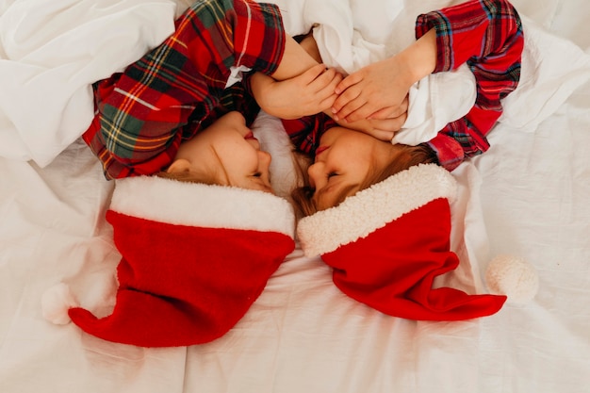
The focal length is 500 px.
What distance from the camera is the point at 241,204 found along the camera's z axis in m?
0.90

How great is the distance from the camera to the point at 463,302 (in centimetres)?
81

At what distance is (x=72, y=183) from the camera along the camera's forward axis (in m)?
0.99

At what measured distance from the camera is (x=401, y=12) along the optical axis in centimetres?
112

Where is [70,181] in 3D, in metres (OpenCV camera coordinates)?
(-0.44, -0.03, 0.99)

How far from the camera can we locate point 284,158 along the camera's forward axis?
1098 millimetres

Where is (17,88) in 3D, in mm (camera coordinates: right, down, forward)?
(-484, -189, 877)

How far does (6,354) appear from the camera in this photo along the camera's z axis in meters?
0.76

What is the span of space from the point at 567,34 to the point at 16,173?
4.10 feet

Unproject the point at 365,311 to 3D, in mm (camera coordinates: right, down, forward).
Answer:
(126, 206, 900)

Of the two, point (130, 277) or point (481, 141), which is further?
point (481, 141)

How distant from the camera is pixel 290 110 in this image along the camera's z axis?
3.32 ft

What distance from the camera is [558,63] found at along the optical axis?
1043 millimetres

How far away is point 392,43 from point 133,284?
0.73 meters

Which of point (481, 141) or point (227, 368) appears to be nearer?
point (227, 368)

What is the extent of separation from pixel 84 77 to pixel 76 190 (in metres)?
0.23

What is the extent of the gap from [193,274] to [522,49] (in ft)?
2.56

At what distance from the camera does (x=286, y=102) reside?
100cm

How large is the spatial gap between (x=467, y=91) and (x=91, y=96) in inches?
28.5

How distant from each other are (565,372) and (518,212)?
0.31m
